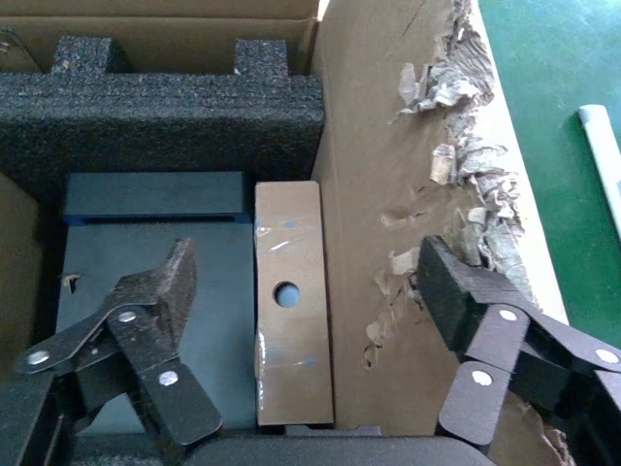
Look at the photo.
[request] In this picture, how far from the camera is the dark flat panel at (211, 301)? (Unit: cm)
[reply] 36.2 centimetres
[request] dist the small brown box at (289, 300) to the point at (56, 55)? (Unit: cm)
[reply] 25.7 centimetres
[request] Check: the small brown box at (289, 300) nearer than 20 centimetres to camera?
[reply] Nope
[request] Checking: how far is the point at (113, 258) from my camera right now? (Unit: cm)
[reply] 36.5 centimetres
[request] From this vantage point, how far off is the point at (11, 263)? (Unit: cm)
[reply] 34.9 centimetres
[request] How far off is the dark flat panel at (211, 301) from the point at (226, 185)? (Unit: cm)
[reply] 10.2 centimetres
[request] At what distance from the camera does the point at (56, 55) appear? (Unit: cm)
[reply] 30.9 centimetres
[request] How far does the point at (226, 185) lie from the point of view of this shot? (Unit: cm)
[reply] 37.1 centimetres
